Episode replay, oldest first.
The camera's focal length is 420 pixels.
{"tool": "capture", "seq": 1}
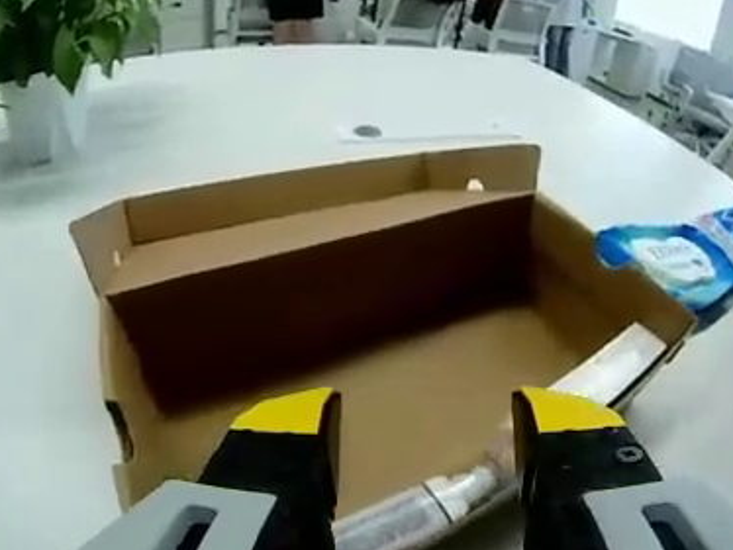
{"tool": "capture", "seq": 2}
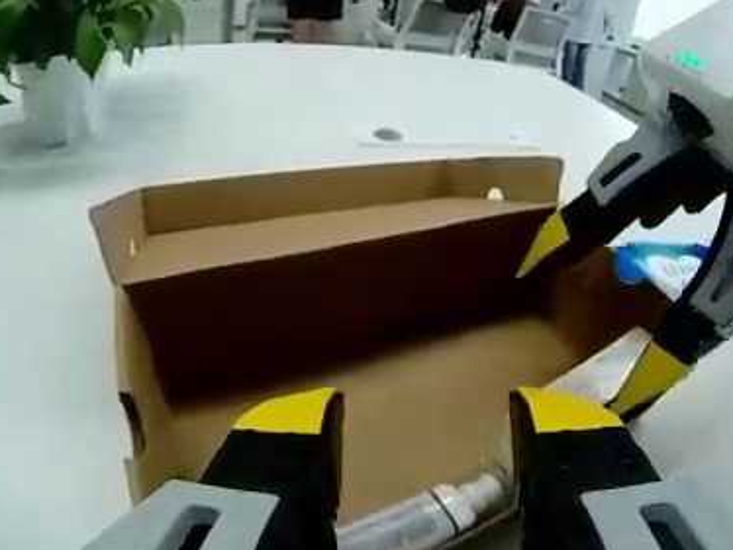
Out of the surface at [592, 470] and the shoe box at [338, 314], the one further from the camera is the shoe box at [338, 314].
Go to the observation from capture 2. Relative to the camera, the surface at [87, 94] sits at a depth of 0.427 meters.
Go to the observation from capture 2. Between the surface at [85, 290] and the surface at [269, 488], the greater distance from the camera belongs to the surface at [85, 290].
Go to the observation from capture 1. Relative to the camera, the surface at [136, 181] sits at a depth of 0.420 meters.
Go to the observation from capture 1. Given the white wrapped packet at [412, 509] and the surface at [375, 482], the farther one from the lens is the surface at [375, 482].
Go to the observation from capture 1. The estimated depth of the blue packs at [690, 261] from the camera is 0.313 meters.
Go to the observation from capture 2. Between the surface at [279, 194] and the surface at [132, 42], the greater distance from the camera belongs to the surface at [132, 42].
